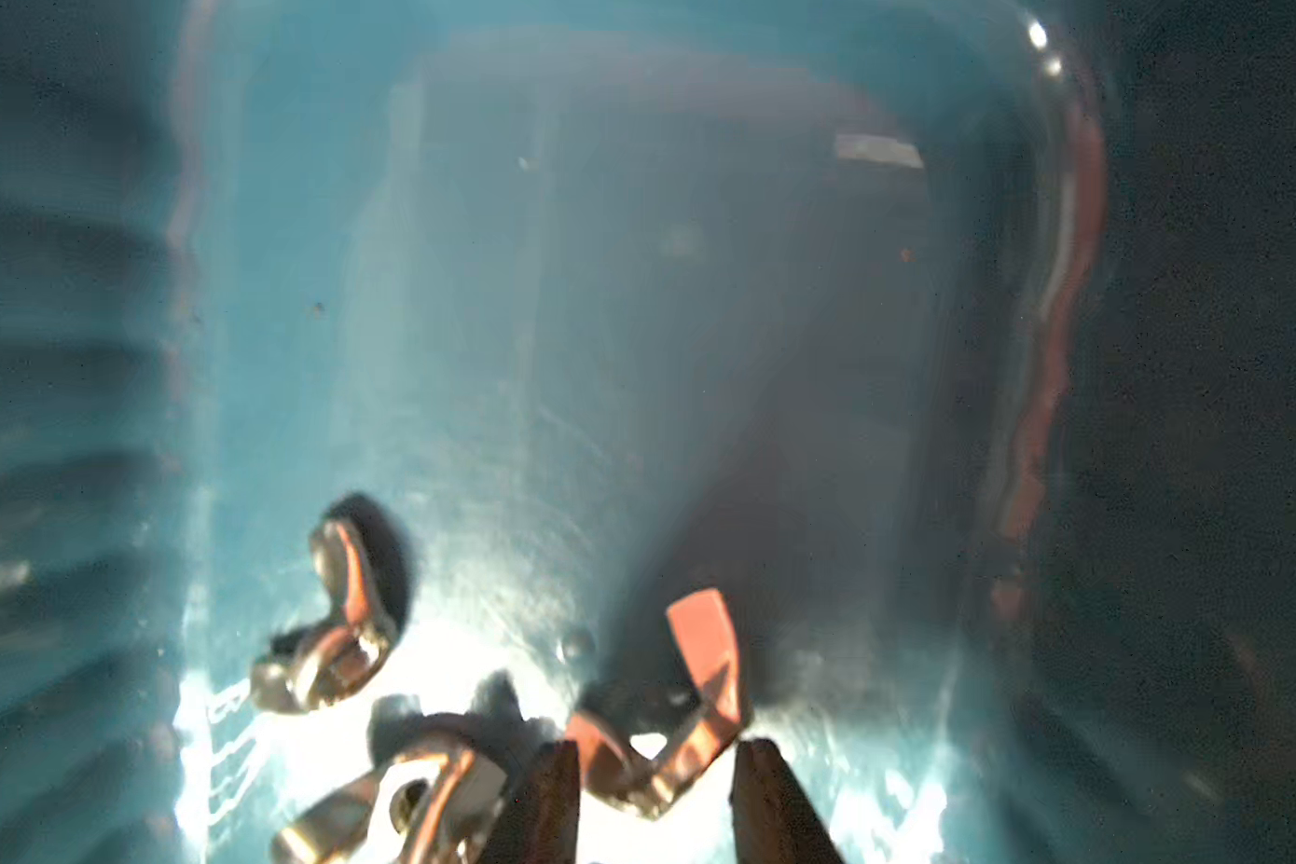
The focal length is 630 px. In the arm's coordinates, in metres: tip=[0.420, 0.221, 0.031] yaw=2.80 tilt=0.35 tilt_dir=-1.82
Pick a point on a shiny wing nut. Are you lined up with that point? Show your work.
Shiny wing nut: pixel (325, 660)
Spot straight below the gripper: (654, 718)
Error right in the picture: about -0.055 m
Error up in the picture: about 0.012 m
Picture right, in the arm's axes = (cos(yaw), sin(yaw)) = (cos(2.80), sin(2.80)) = (-0.942, 0.335)
Picture up, in the arm's axes = (-sin(yaw), cos(yaw)) = (-0.335, -0.942)
Move = error right * picture right + error up * picture up = -0.055 * (-0.942, 0.335) + 0.012 * (-0.335, -0.942) = (0.048, -0.030) m
New position = tip + move = (0.420, 0.221) + (0.048, -0.030) = (0.468, 0.191) m
Length of the move = sqrt(0.048^2 + (-0.030)^2) = 0.057 m
Lined up (within 0.02 m)? 0.057 >= 0.02, so no
